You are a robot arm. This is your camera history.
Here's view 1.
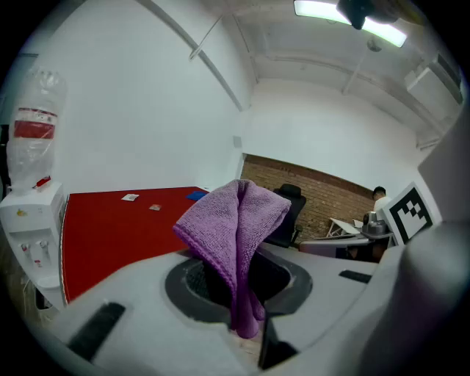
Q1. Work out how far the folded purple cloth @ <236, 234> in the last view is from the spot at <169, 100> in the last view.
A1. 113.0 cm

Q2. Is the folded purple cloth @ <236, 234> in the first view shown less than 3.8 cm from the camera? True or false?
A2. false

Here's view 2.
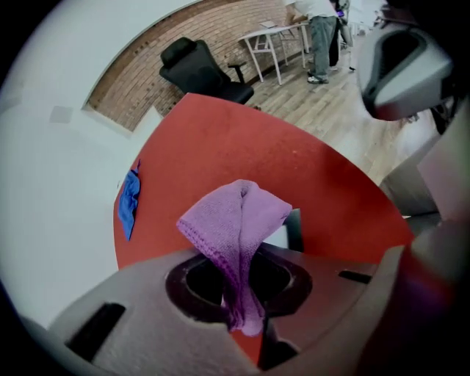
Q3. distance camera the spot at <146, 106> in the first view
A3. 57.5 cm

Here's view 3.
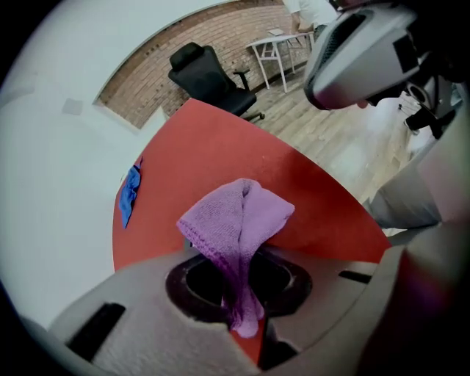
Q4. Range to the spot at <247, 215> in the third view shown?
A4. 10.6 cm

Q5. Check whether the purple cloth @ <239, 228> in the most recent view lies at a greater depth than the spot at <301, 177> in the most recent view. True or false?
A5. false

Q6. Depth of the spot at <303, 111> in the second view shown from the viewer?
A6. 93.3 cm

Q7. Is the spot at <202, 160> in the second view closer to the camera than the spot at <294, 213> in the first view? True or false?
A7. true

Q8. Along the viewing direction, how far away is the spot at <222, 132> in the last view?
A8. 22.6 cm

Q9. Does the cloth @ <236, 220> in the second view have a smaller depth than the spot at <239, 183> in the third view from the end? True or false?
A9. true

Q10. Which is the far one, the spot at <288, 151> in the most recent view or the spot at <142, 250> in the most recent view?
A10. the spot at <142, 250> in the most recent view

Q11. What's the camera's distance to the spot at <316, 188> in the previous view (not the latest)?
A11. 11.6 cm

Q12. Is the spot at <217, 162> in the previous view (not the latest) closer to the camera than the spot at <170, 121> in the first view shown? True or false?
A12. true

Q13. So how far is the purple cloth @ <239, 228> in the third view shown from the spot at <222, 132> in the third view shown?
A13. 20.6 cm

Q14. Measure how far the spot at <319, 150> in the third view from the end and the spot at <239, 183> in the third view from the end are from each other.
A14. 201.7 cm

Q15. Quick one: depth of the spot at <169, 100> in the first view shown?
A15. 70.8 cm

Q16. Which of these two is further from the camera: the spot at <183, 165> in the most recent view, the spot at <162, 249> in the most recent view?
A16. the spot at <183, 165> in the most recent view

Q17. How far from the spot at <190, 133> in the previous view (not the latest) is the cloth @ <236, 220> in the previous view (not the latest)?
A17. 27.2 cm

